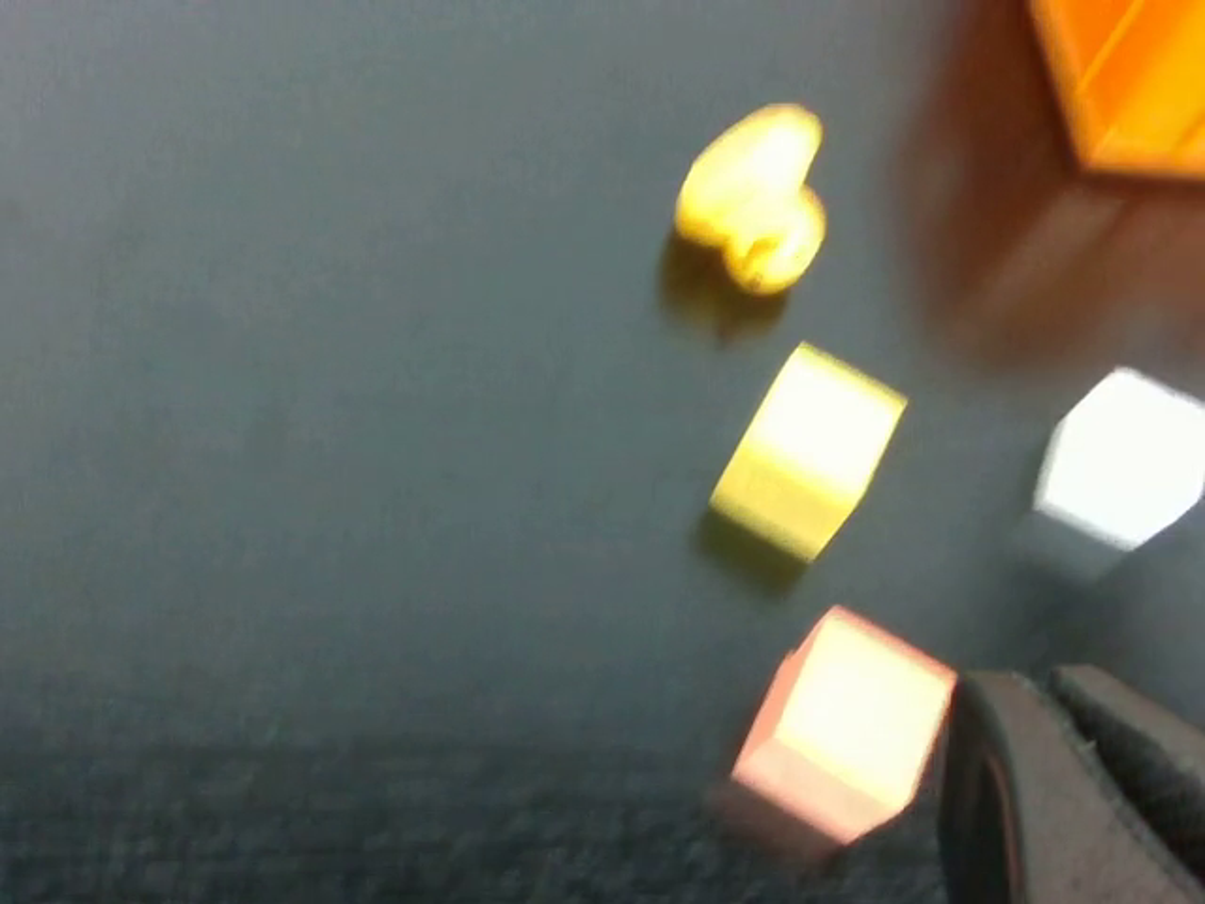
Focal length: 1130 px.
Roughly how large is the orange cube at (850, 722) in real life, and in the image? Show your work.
Physical span ~ 5.9 cm
Edges: (800, 824), (893, 637)
Span in the image = sqrt((893 - 800)**2 + (824 - 637)**2) = 209 px
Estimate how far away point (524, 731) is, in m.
0.307
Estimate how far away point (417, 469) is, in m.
0.339
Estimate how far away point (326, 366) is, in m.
0.351
